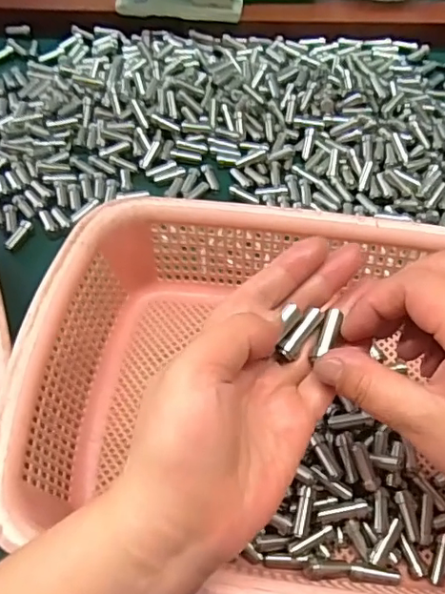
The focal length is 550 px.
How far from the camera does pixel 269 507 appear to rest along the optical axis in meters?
0.218

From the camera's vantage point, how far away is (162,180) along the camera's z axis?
1.527 ft

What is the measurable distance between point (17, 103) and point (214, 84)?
6.92 inches

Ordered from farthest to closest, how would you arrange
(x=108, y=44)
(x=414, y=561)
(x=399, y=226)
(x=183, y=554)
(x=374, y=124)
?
(x=108, y=44), (x=374, y=124), (x=399, y=226), (x=414, y=561), (x=183, y=554)

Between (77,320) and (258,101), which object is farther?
(258,101)

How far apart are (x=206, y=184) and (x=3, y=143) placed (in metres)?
0.176

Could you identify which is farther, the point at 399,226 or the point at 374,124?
the point at 374,124

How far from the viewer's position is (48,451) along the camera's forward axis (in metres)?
0.301

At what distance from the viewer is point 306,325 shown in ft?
0.815

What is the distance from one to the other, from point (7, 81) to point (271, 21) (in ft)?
0.856

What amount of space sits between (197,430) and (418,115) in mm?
383

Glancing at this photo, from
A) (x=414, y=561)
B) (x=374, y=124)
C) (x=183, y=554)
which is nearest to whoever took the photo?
(x=183, y=554)

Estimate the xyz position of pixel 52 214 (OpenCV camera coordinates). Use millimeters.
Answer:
(-133, -64, 447)

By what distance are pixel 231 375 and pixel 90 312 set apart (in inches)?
6.01

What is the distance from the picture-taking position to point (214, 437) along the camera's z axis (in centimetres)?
20.1

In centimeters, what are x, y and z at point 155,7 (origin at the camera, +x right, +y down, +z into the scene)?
(-6.4, -27.9, 56.0)

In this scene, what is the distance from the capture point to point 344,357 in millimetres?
231

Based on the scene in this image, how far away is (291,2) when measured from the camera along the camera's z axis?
586 millimetres

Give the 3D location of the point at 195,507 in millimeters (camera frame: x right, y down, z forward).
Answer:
(-10, 77, 197)

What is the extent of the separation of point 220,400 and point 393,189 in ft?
0.988

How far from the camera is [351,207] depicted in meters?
0.442

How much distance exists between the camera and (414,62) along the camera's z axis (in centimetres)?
53.9

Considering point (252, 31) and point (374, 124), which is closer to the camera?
point (374, 124)
